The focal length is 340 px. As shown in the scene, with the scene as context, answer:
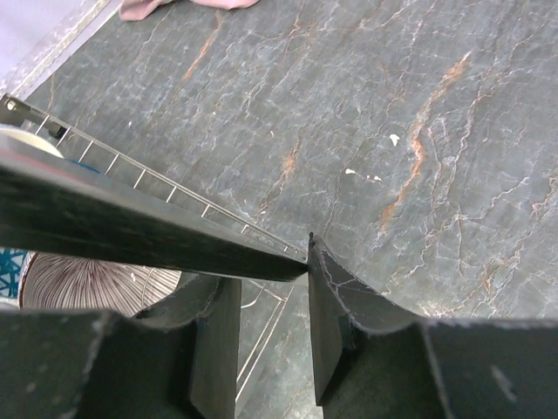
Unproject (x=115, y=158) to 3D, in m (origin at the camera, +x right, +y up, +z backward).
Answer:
(-0.184, 0.059, -0.381)

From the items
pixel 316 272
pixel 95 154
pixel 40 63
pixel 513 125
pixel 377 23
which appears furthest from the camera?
pixel 40 63

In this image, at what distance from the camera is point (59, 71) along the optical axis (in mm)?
445

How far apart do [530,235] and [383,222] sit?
0.344 feet

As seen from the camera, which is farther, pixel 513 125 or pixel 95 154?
pixel 95 154

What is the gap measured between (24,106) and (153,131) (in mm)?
205

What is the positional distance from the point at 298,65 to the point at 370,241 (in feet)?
0.62

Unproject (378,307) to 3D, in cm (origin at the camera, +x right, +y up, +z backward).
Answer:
(2.3, -2.2, -7.7)

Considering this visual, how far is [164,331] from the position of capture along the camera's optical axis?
4.1 centimetres

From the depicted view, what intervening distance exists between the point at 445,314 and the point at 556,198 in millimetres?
118

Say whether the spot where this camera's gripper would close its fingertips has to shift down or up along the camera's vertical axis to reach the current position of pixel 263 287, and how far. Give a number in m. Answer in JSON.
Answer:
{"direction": "down", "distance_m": 0.050}

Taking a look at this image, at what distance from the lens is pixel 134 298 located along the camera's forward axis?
1.007 feet

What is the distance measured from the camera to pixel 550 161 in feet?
0.84

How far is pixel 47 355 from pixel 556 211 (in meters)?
0.31

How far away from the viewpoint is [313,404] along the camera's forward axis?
0.862 feet

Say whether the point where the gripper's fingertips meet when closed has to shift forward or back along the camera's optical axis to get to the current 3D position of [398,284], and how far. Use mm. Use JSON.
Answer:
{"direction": "forward", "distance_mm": 116}

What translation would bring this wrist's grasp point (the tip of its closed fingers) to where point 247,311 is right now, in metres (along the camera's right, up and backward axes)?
(-0.026, -0.070, -0.146)

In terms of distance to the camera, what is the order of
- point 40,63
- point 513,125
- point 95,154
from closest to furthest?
point 513,125
point 95,154
point 40,63

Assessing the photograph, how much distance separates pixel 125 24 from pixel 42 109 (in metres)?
0.15

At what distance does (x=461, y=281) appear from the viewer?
25.3cm

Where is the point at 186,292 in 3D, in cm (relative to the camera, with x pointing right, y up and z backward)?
(-2.4, -2.1, -8.9)

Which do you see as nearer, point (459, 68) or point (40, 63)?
point (459, 68)

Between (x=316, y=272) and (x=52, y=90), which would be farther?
(x=52, y=90)

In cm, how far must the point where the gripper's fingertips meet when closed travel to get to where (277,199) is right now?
16.5

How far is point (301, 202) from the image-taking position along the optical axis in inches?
12.01

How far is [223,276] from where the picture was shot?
9.0 cm

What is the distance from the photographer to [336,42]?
33.4 centimetres
